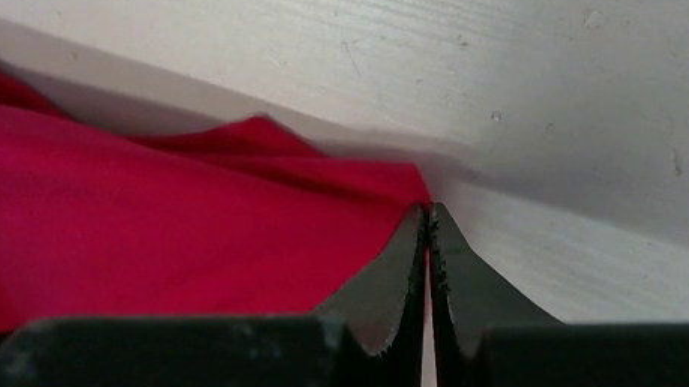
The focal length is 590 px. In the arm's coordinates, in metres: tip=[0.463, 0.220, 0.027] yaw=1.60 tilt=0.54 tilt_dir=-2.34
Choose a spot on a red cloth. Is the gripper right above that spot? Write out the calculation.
Red cloth: at (71, 218)
Where the gripper would land: (451, 172)
Error right in the image ~ -0.141 m
Error up in the image ~ -0.043 m
Image right, in the arm's axes = (cos(yaw), sin(yaw)) = (cos(1.60), sin(1.60)) = (-0.029, 1.000)
Image up, in the arm's axes = (-sin(yaw), cos(yaw)) = (-1.000, -0.029)
Move = error right * image right + error up * image up = -0.141 * (-0.029, 1.000) + (-0.043) * (-1.000, -0.029) = (0.047, -0.140) m
Goal = tip + move = (0.463, 0.220) + (0.047, -0.140) = (0.510, 0.080) m
Distance to move = sqrt(0.047**2 + (-0.140)**2) = 0.148 m
Lined up (within 0.02 m)? 0.148 >= 0.02, so no
